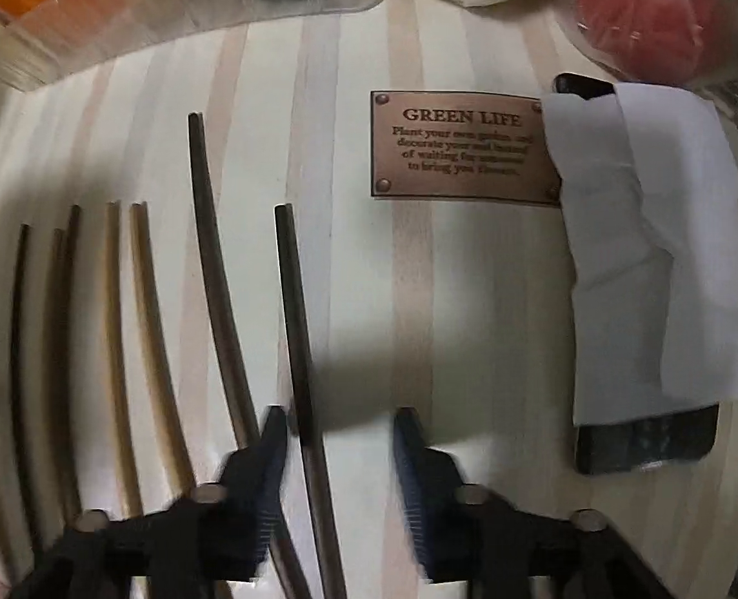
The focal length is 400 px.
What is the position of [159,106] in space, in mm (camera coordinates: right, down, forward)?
(-93, -90, 148)

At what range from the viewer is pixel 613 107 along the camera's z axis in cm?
11.6

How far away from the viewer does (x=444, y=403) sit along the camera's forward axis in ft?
0.405

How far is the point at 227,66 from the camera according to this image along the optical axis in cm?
14.8

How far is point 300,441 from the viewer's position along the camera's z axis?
0.125 m

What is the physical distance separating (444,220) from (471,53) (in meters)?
0.079

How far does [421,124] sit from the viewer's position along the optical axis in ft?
0.447

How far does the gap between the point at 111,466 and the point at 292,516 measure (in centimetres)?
7.9

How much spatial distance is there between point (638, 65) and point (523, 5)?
6.1 centimetres

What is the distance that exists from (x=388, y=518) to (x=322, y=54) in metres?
0.180

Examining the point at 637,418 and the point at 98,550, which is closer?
the point at 98,550

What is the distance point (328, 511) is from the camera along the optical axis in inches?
4.75

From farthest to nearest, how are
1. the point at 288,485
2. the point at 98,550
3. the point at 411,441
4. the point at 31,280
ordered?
the point at 31,280 > the point at 288,485 > the point at 411,441 > the point at 98,550

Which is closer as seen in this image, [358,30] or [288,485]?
[288,485]

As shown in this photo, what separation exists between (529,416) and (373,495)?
58 millimetres

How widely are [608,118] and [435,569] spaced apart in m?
0.150

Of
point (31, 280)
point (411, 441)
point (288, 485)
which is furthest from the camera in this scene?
point (31, 280)

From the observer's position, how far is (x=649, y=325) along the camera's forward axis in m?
0.110

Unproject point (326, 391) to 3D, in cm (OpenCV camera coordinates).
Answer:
(-1.4, 3.0, 12.7)

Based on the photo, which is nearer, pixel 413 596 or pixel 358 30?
pixel 413 596

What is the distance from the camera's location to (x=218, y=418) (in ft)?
0.419

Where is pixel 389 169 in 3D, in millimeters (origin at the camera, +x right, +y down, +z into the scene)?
(7, -46, 135)

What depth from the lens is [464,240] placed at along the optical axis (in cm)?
13.0
